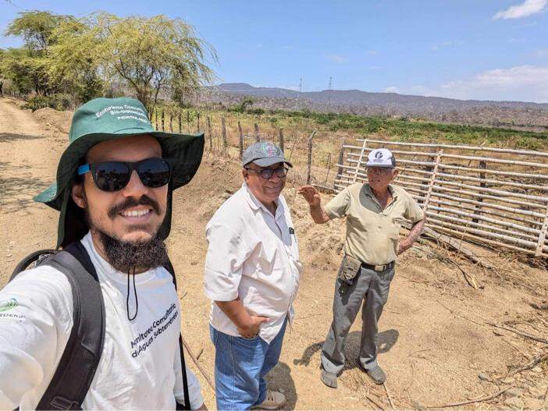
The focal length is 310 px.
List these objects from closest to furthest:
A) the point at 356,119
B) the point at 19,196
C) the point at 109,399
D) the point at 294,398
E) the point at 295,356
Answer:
1. the point at 109,399
2. the point at 294,398
3. the point at 295,356
4. the point at 19,196
5. the point at 356,119

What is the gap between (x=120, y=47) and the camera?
28.7 ft

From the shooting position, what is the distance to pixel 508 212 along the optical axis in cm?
643

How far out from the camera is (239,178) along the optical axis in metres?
8.28

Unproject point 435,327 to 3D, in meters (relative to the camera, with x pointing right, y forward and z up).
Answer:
(2.07, 3.96, -1.57)

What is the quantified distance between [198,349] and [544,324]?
173 inches

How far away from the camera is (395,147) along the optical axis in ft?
83.5

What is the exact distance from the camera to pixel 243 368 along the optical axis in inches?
79.0

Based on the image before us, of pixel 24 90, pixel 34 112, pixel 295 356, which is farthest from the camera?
pixel 24 90

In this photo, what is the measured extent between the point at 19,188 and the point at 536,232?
10773 mm

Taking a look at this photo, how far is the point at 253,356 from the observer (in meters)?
2.01

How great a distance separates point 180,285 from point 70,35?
1390cm

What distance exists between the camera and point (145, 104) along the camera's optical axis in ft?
31.6

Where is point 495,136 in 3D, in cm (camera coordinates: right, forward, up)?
(2681, 3756, 832)

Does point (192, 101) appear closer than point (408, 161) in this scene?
No

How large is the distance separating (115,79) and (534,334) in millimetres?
11693

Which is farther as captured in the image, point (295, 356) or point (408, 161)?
point (408, 161)

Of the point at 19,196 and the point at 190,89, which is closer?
the point at 19,196

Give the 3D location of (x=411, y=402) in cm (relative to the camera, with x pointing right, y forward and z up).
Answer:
(127, 287, -183)

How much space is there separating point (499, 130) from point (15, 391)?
60819 mm

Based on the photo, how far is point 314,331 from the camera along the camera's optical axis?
149 inches

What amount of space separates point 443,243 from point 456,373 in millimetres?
3338

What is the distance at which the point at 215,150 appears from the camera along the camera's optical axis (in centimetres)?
1127
